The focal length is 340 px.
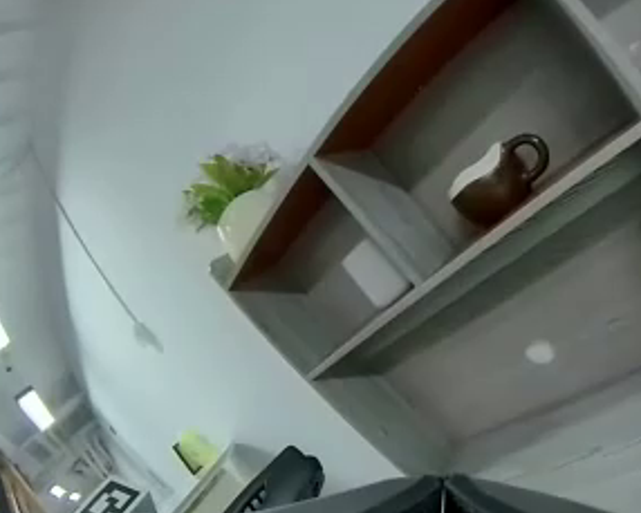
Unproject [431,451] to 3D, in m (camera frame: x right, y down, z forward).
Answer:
(0.204, 0.399, 0.596)

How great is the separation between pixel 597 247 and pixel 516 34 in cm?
30.4

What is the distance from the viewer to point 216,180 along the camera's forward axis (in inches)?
23.47

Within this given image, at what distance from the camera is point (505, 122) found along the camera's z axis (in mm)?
390

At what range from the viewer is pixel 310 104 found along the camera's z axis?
1.928 feet

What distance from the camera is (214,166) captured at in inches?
22.86

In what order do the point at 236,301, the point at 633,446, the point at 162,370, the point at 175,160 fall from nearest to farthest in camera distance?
the point at 633,446
the point at 236,301
the point at 175,160
the point at 162,370

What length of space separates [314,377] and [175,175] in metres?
0.628

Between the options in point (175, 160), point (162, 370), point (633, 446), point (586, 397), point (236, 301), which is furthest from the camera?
point (162, 370)

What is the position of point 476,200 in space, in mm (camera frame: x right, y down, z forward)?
(171, -69, 360)

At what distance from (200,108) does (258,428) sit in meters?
1.089

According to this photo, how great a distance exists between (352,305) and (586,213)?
441 millimetres

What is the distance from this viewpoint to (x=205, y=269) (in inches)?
39.49

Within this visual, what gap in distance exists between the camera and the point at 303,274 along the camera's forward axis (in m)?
0.703

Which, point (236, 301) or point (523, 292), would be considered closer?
point (523, 292)

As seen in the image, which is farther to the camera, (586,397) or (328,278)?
(328,278)

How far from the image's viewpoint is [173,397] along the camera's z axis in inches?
67.14

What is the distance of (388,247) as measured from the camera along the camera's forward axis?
0.408 meters

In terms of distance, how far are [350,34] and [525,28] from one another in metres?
0.262

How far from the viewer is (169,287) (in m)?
1.193

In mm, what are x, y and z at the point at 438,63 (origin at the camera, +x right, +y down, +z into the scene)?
(132, -252, 400)

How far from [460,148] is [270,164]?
0.365m

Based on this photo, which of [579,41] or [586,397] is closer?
[579,41]
